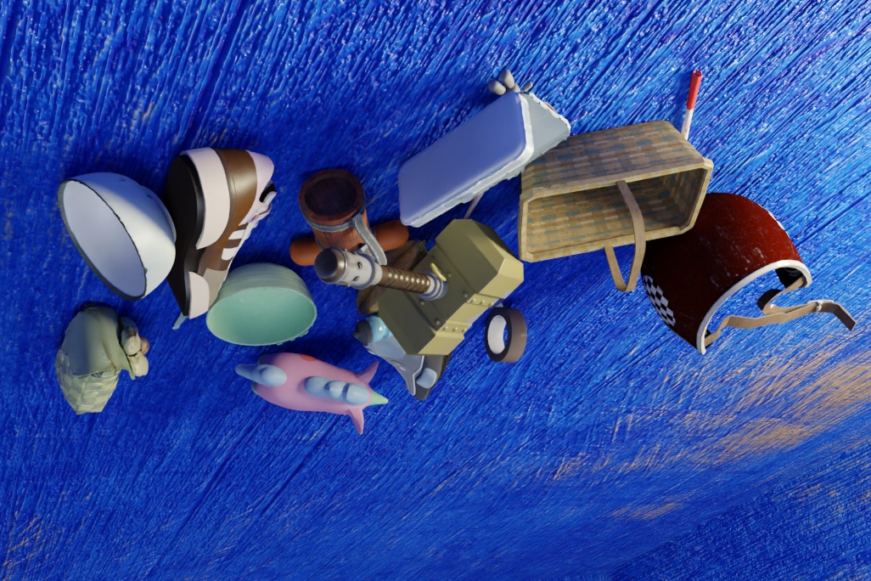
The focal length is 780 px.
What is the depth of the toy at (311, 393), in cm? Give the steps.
Edges: (252, 385), (387, 400)
True size across the line of sight: about 22.4 cm
Size in the image = sqrt((387 - 252)^2 + (400 - 385)^2) = 136 px
Depth = focal length * true size / size in the image = 780 * 22.4 / 136 = 128.5 cm
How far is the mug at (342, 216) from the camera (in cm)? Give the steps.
Edges: (349, 172), (381, 264)
True size across the line of sight: about 12.4 cm
Size in the image = sqrt((381 - 349)^2 + (264 - 172)^2) = 97 px
Depth = focal length * true size / size in the image = 780 * 12.4 / 97 = 99.7 cm
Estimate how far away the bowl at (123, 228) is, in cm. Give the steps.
Edges: (118, 173), (118, 295)
True size across the line of sight: about 14.1 cm
Size in the image = 295 - 173 = 122 px
Depth = focal length * true size / size in the image = 780 * 14.1 / 122 = 90.1 cm
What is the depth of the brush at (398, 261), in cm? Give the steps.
Edges: (419, 240), (358, 312)
True size across the line of sight: about 13.9 cm
Size in the image = sqrt((419 - 358)^2 + (312 - 240)^2) = 94 px
Depth = focal length * true size / size in the image = 780 * 13.9 / 94 = 115.3 cm
